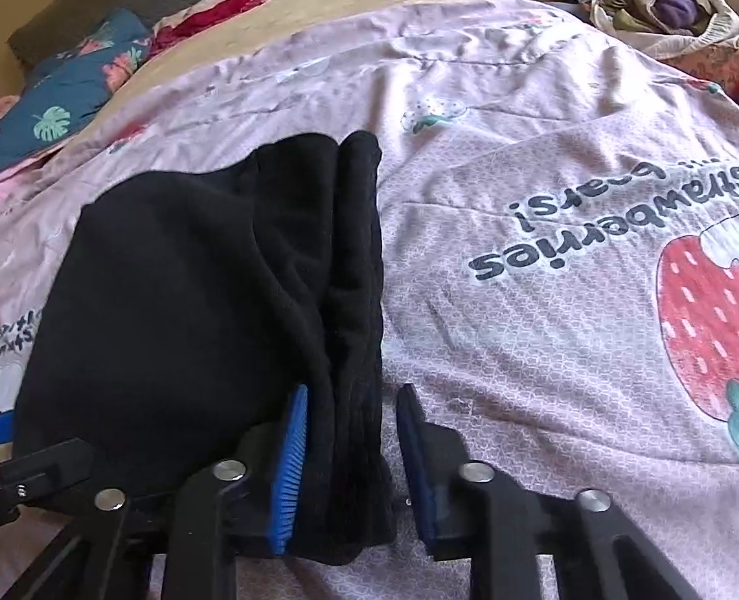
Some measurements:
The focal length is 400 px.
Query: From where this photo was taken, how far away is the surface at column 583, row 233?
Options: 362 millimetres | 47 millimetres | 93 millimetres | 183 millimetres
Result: 183 millimetres
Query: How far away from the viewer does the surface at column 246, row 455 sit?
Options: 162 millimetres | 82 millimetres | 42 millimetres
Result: 82 millimetres
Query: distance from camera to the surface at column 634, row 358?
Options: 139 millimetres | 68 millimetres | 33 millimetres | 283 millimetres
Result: 139 millimetres
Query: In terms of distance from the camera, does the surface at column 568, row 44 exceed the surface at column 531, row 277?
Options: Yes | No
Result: Yes
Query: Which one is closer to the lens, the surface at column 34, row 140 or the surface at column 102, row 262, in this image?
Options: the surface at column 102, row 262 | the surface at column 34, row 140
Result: the surface at column 102, row 262
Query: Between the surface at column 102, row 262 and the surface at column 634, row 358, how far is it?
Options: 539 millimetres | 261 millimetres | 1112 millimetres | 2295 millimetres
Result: 261 millimetres
